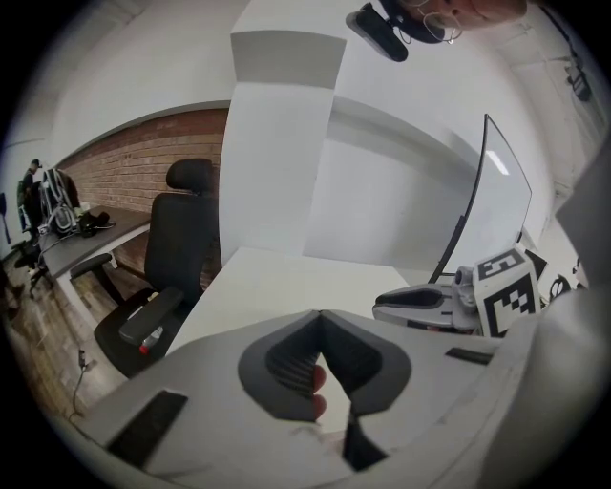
<question>Need depth of the spot at pixel (338, 228) from the camera. Measure in centimetres. Use a full sentence.</question>
<answer>Seen from the camera, the spot at pixel (338, 228) lies at a depth of 78.5 centimetres.</answer>
<question>Work out whether the spot at pixel (410, 316) or the spot at pixel (420, 252) is the more distant one. Use a full sentence.</question>
<answer>In this photo, of the spot at pixel (410, 316) and the spot at pixel (420, 252), the more distant one is the spot at pixel (420, 252).</answer>
<question>distance from camera to the spot at pixel (386, 154), in centimetres? Use a full sentence.</question>
<answer>The range from the camera to the spot at pixel (386, 154) is 62.2 centimetres.</answer>
<question>Any idea how far the spot at pixel (307, 257) is from the spot at pixel (386, 154), in centimetres? Use a full sentence.</question>
<answer>The Euclidean distance from the spot at pixel (307, 257) to the spot at pixel (386, 154) measures 65.9 centimetres.</answer>
<question>As seen in the photo, which lies farther from the camera: the spot at pixel (255, 314) or the spot at pixel (403, 295)? Use a full sentence.</question>
<answer>Of the spot at pixel (255, 314) and the spot at pixel (403, 295), the more distant from the viewpoint is the spot at pixel (255, 314).</answer>
<question>How much distance lies between the spot at pixel (403, 295) and the spot at pixel (410, 316), point to point, in centimetres? Use a full sentence.</question>
<answer>Going straight from the spot at pixel (403, 295) to the spot at pixel (410, 316) covers 4.8 centimetres.</answer>
<question>What distance separates the spot at pixel (255, 314) from the spot at pixel (338, 228), in centimetres? Use a full sentence.</question>
<answer>The spot at pixel (338, 228) lies at a distance from the spot at pixel (255, 314) of about 60.4 centimetres.</answer>
<question>The spot at pixel (307, 257) — depth, in centimetres? Use a full sentence.</question>
<answer>The estimated depth of the spot at pixel (307, 257) from the camera is 64.3 centimetres.</answer>
